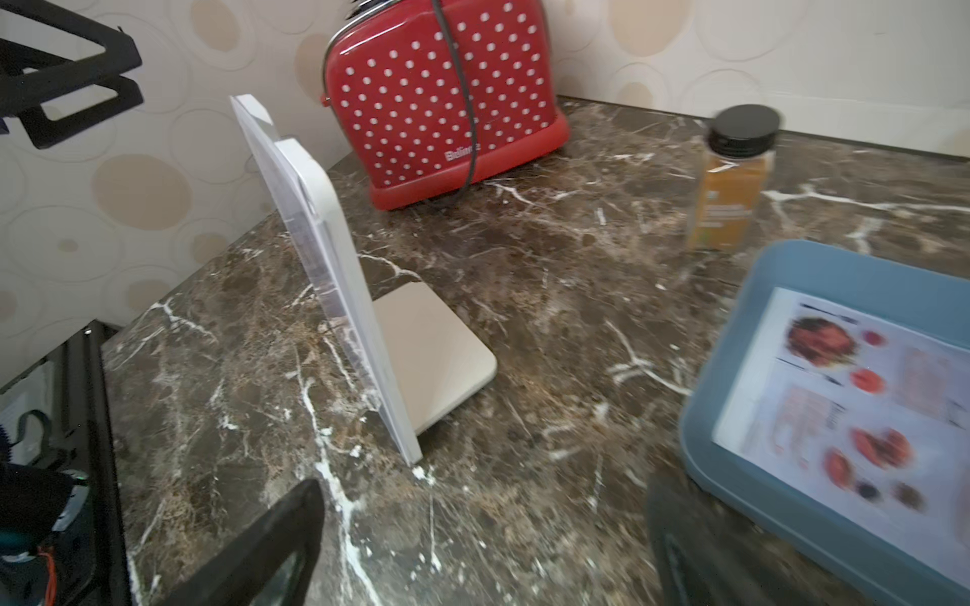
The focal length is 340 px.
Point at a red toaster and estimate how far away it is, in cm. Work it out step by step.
Position in the image: (392, 83)
Opposite edges: (336, 113), (549, 67)
Size in pixels = sqrt((549 - 336)^2 + (113 - 67)^2) = 218 px
Real size: about 23.8 cm
Distance = focal length * real size / size in pixels = 340 * 23.8 / 218 = 37.1 cm
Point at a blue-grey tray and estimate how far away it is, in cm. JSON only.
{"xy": [884, 283], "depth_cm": 22.9}
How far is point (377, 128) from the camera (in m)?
0.384
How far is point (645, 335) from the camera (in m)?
0.280
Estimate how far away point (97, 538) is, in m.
0.299
